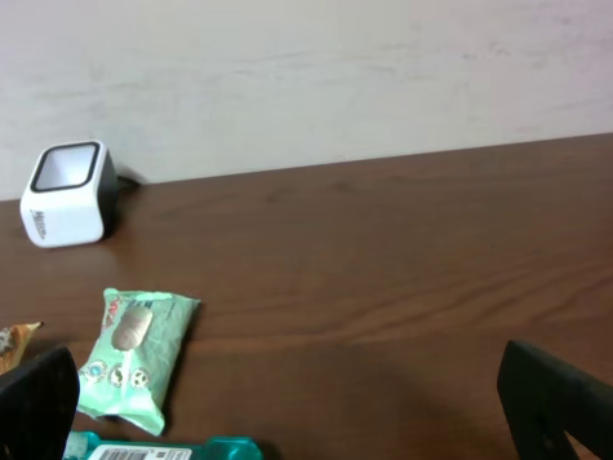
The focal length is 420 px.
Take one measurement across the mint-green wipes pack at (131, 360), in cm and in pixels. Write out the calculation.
True span ≈ 9.5 cm
Endpoints: (117, 415), (150, 292)
Span in the image = √((150 - 117)² + (415 - 292)²) = 127 px
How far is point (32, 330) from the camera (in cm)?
30.1
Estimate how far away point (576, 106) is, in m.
0.577
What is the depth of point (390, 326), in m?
0.329
